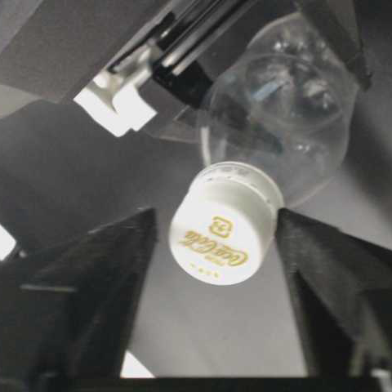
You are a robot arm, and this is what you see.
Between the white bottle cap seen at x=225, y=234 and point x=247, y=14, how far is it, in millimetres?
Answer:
205
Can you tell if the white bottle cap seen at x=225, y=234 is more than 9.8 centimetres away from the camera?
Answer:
yep
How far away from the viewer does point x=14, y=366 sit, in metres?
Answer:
0.08
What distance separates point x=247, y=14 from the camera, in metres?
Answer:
0.32
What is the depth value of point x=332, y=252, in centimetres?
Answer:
11
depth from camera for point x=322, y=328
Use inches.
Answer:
5
